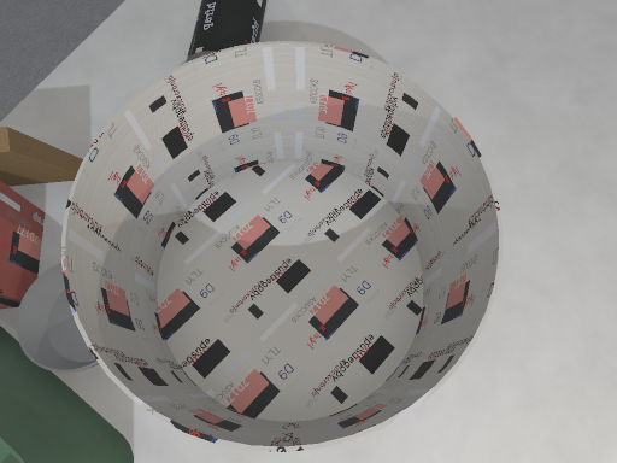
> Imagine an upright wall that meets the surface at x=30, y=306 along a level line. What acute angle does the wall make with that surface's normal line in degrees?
77
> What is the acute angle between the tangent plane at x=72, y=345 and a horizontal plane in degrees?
0
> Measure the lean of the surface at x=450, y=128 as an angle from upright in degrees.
0
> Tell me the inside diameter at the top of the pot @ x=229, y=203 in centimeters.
24.4
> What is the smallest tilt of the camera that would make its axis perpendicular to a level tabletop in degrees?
21
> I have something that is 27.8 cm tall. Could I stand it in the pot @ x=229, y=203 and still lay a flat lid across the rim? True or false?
False.
